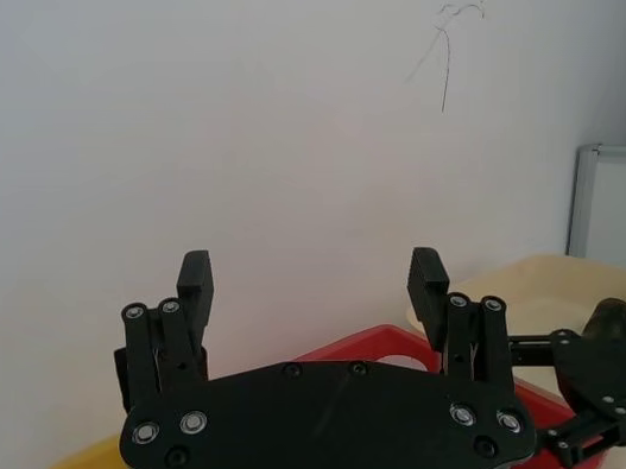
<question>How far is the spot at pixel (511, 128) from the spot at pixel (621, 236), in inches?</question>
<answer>Looks like 13.1 inches.</answer>
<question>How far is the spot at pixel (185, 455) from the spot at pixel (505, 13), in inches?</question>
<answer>Looks like 30.8 inches.</answer>
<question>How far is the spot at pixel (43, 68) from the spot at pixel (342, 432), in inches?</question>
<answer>Looks like 14.9 inches.</answer>
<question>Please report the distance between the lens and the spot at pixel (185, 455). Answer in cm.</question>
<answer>Approximately 9.6 centimeters.</answer>
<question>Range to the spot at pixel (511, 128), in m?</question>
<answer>Looks like 0.765 meters.</answer>
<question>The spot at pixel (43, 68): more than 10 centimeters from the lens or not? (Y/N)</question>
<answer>Y</answer>
